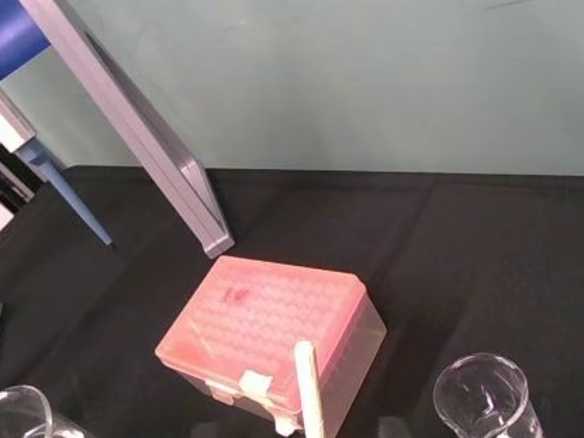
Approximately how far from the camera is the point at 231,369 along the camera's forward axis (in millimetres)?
305

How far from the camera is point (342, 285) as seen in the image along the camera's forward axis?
0.309m

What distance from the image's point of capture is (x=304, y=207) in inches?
18.56

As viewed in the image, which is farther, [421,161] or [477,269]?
[421,161]

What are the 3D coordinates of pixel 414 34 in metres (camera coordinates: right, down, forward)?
(0.145, -0.219, 0.677)

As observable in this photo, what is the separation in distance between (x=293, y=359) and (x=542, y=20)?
480mm

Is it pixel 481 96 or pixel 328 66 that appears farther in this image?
pixel 328 66

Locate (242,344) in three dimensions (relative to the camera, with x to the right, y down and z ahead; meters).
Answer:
(-0.028, 0.072, 0.314)

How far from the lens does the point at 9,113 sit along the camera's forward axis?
39.4 cm

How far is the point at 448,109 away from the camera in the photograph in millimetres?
740

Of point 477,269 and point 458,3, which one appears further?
point 458,3

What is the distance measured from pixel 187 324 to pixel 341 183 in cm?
18.9

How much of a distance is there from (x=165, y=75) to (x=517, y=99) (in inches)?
24.04

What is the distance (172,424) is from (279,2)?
57.3 cm

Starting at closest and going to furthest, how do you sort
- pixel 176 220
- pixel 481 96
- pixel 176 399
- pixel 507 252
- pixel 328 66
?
pixel 507 252 < pixel 176 399 < pixel 176 220 < pixel 481 96 < pixel 328 66

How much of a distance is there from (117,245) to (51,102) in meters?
0.953

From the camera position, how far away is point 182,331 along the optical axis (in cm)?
34.6

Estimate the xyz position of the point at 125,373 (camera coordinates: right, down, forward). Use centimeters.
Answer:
(-13.3, 12.4, 43.1)

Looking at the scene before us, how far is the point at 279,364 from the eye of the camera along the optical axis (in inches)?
11.45

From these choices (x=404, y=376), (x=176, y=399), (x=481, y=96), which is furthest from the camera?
(x=481, y=96)

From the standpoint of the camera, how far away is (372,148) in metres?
0.882

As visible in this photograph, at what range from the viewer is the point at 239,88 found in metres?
0.928
